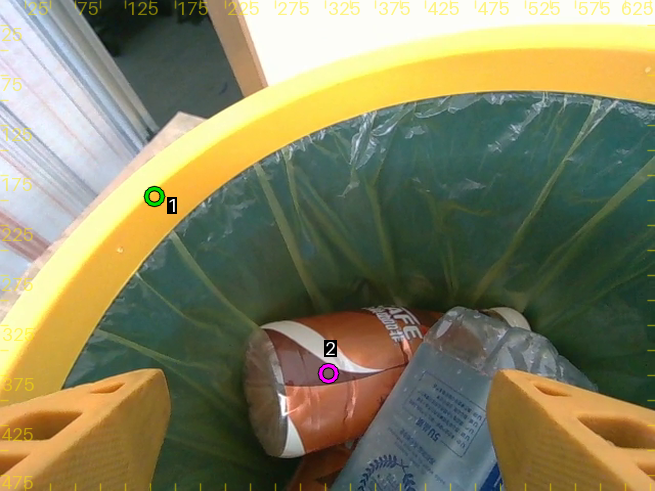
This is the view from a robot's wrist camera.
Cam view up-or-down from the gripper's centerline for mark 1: up
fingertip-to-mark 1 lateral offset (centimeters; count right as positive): -6
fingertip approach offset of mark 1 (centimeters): 6
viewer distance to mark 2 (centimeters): 16
